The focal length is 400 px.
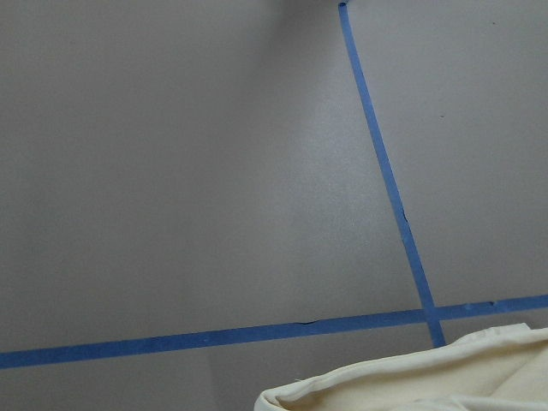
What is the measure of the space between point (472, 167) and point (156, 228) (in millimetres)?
286

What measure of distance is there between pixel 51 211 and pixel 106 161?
0.058 meters

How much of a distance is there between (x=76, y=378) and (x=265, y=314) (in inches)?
5.09

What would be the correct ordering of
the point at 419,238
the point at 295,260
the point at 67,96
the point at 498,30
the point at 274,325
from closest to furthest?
the point at 274,325 < the point at 295,260 < the point at 419,238 < the point at 67,96 < the point at 498,30

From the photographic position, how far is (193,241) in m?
0.305

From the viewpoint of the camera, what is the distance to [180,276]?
0.958 feet

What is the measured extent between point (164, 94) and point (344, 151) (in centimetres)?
17.2

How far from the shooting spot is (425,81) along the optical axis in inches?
16.16

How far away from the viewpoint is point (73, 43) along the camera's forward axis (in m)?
0.380

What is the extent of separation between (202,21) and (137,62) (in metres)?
0.085

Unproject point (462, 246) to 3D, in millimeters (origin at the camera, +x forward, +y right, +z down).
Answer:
(330, 156, 32)

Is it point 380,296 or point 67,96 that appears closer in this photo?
point 380,296

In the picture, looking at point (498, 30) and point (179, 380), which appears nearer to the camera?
point (179, 380)

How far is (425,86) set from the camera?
40.7 cm

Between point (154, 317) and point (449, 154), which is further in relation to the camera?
point (449, 154)

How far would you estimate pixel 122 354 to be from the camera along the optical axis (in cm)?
26.4

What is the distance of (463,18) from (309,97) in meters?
0.234

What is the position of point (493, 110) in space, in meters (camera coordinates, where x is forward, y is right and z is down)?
(0.403, 0.222, -0.098)

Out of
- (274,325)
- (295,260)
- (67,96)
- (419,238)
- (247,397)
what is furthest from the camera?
(67,96)

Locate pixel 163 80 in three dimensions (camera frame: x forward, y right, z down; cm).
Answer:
(37.2, -10.4, -11.9)

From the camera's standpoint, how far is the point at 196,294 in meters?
0.288

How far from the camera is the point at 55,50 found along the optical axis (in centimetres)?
37.3

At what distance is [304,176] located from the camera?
34.3 cm
